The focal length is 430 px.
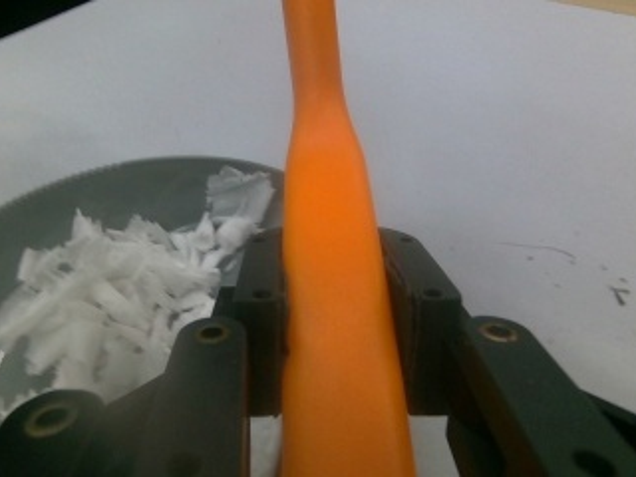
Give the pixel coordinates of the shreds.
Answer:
(110,299)

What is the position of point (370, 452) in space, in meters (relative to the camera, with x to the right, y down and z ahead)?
(0.008, 0.034, 0.068)

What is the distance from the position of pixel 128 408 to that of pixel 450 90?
0.245 m

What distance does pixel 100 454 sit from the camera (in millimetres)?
53

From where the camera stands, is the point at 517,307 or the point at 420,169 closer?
the point at 517,307

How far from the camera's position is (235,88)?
0.274m

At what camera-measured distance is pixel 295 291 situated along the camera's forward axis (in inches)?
3.53

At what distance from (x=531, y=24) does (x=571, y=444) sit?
1.049 feet

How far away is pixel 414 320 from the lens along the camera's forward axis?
0.258 feet

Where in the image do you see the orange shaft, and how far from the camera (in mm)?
(332, 199), 112 mm

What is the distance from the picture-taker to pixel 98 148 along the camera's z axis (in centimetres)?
24.3

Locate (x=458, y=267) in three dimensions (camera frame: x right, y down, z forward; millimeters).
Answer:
(55, 11, 175)

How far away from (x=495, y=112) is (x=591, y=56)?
8.4 centimetres

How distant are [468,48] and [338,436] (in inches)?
11.01

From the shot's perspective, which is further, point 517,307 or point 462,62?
point 462,62

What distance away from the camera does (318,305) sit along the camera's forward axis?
0.284 ft

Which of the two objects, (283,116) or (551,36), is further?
(551,36)

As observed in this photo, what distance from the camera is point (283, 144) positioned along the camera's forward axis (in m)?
0.233

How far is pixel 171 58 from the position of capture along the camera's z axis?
30.7 cm
